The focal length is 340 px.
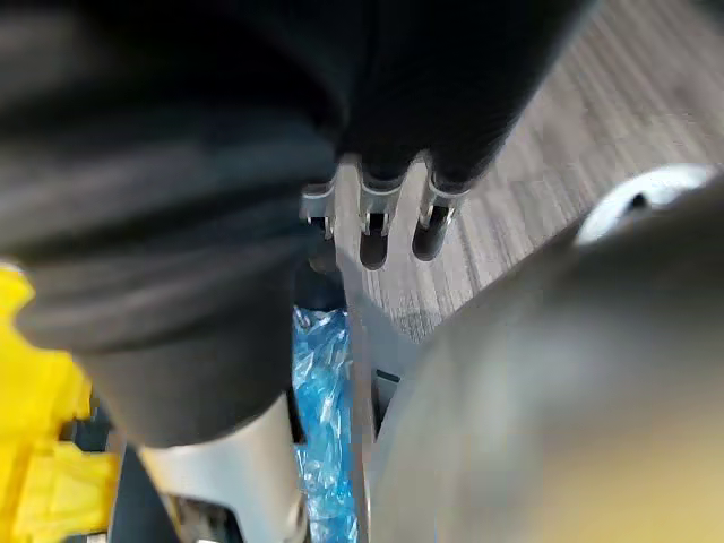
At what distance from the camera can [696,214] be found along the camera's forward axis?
0.074 metres

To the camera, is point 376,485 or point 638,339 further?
point 376,485

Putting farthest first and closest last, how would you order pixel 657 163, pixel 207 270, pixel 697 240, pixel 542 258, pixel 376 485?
pixel 657 163
pixel 376 485
pixel 542 258
pixel 697 240
pixel 207 270

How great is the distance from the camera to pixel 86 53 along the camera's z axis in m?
0.033

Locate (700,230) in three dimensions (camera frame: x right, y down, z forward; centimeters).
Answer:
(7.4, -1.1, 7.2)

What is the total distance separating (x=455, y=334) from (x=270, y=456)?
0.082 m

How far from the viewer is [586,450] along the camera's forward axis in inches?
2.99

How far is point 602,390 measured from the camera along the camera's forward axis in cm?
7.6

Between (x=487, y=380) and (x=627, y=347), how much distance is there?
3.7cm

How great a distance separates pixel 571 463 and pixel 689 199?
6.6cm

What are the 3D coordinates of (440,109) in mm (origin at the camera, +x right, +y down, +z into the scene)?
(16, -32, 64)

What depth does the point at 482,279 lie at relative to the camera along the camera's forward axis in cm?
60.0

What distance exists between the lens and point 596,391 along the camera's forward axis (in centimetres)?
7.7

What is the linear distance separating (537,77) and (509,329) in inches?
2.56

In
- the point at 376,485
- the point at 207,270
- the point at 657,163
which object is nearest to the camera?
the point at 207,270

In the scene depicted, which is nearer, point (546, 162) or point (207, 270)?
point (207, 270)

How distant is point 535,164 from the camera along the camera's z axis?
623 mm

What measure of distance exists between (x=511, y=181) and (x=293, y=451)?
682mm

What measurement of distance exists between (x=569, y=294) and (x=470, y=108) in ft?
0.179

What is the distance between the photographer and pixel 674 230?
0.077 meters

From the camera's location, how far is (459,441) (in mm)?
107

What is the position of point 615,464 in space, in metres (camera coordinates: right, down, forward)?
(0.055, 0.038, 0.071)
